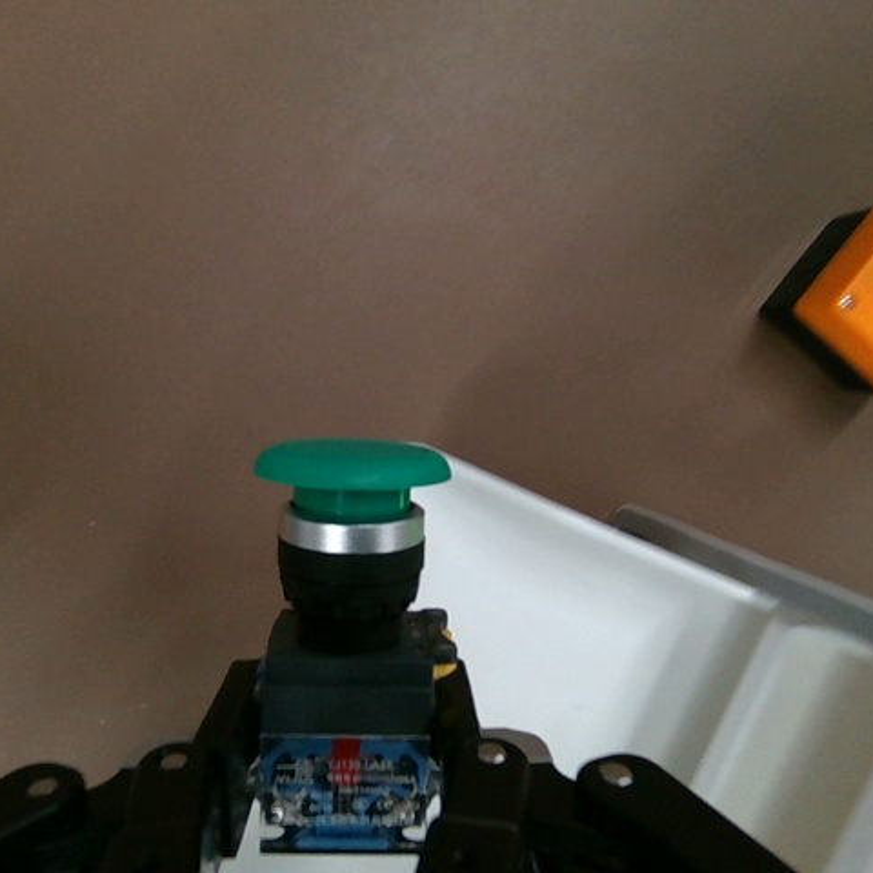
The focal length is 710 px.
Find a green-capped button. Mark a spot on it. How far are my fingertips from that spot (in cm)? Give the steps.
Where the fingertips would meet: pixel (347, 695), depth ≈ 16.4 cm
Green-capped button: pixel (346, 481), depth ≈ 13.0 cm
Forward = object depth - fingertip depth = 13.0 - 16.4 = -3.4 cm
Right of the fingertips ≈ 0.2 cm
Down from the fingertips ≈ -5.2 cm
Distance = √(forward² + right² + down²) = √((-3.4)² + 0.2² + (-5.2)²) = 6.2 cm
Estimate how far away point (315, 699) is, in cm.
13.3
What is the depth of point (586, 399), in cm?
40.3
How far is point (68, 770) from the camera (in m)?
0.11
